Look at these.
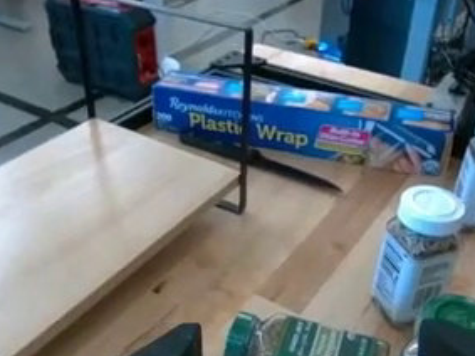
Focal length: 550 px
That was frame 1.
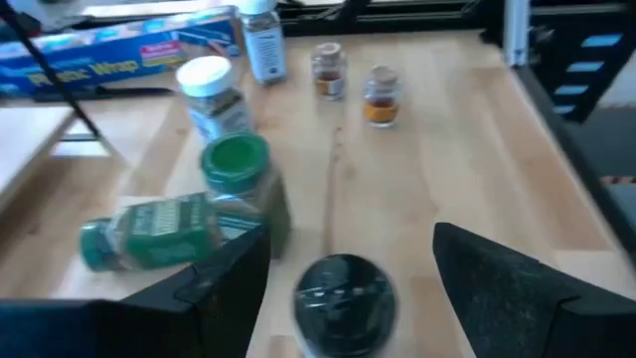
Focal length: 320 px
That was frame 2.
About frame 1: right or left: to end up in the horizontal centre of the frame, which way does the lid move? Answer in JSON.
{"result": "left"}
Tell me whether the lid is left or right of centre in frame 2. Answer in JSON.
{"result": "left"}
